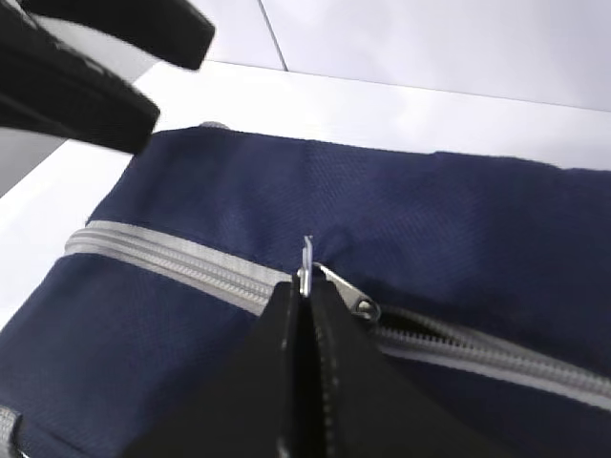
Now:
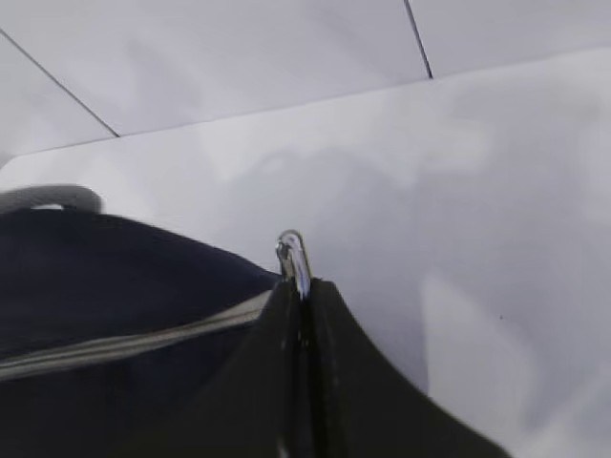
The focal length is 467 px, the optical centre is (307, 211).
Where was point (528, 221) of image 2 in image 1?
out of view
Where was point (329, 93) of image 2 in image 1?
[562, 100]
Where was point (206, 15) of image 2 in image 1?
out of view
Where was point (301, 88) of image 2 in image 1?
[533, 84]
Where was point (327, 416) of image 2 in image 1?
on the gripper
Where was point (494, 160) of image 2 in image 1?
out of view
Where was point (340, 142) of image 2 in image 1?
[563, 154]
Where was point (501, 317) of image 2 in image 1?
out of view
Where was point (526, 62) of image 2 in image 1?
out of view
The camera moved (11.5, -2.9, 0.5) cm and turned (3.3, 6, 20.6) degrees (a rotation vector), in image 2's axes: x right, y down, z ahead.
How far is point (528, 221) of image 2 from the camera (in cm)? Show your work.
In image 1: out of view, so can't triangulate
Depth by eye ≈ 29.3 cm
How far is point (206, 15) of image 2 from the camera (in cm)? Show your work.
In image 1: out of view, so can't triangulate
Depth by eye ≈ 38.9 cm
